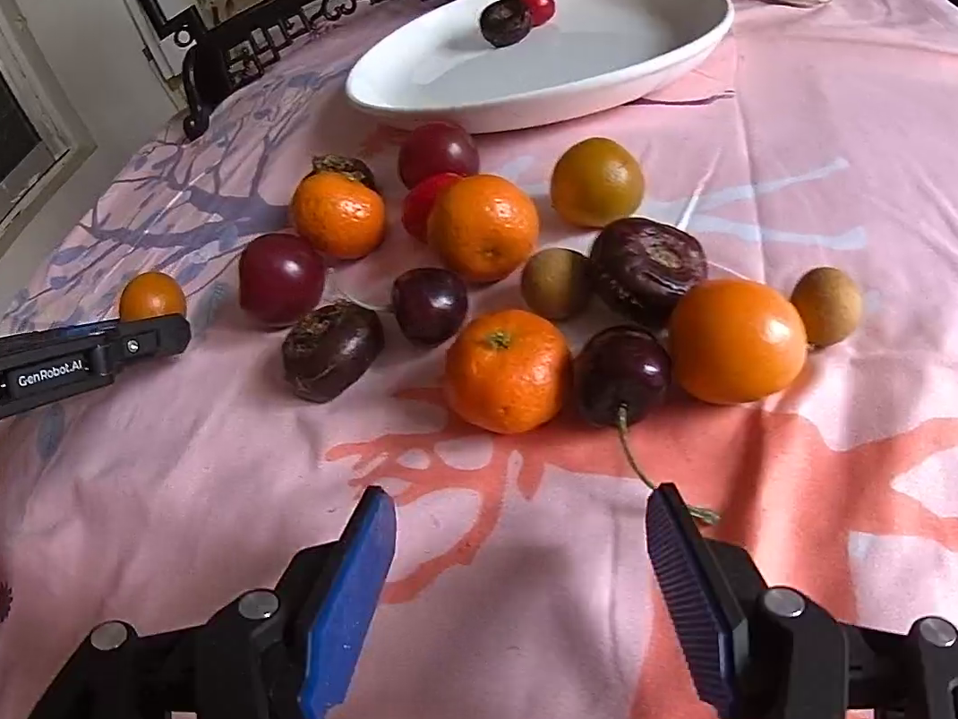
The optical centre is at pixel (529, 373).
Q1. Could you estimate the x, y, z coordinates of the tangerine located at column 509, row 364 relative to the camera? I'd like them in centimetres, and the axes are x right, y down, z forward.
A1. (-0.4, 0.2, 15.1)

